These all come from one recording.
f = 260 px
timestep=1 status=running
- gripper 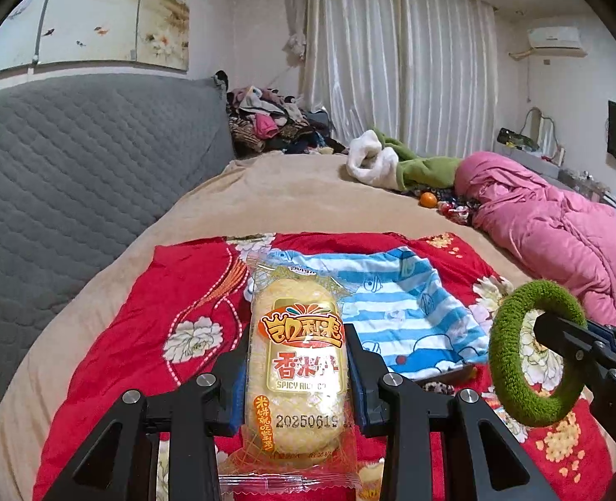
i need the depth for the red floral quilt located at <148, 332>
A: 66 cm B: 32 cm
B

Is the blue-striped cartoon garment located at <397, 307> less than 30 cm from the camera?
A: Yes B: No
B

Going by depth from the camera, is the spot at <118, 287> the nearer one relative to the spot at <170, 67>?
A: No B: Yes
B

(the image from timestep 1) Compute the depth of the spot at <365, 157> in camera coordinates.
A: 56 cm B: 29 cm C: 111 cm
C

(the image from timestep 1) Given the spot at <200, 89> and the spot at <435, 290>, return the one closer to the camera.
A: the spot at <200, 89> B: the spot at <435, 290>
B

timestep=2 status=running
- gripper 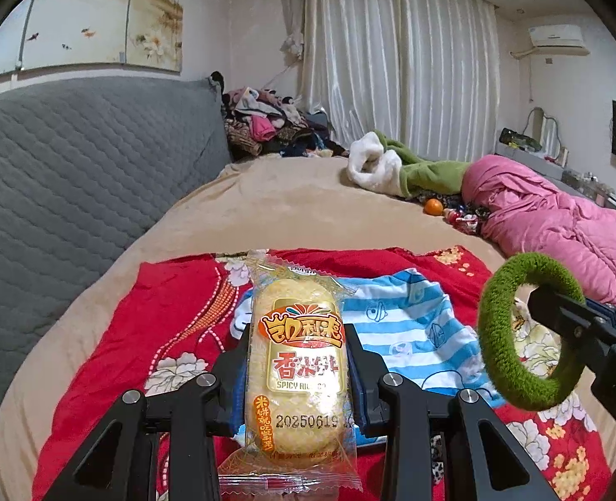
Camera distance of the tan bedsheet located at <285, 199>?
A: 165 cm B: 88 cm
B

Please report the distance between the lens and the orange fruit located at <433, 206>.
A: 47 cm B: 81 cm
B

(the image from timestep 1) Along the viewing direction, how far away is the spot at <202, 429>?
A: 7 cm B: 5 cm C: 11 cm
B

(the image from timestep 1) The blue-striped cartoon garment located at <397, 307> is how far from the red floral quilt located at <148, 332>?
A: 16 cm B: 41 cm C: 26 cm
B

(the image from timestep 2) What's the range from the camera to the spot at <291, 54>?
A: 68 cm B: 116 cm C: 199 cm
C

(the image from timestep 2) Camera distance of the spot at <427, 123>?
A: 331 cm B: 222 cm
B

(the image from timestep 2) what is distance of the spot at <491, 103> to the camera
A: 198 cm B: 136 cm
A

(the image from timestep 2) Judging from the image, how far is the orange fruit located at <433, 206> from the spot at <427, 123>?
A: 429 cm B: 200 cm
B

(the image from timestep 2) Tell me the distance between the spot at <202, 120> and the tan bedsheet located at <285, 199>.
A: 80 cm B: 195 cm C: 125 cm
A

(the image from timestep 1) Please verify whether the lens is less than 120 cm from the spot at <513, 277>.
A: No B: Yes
B

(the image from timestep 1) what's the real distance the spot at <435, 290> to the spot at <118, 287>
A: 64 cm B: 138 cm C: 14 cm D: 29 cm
A

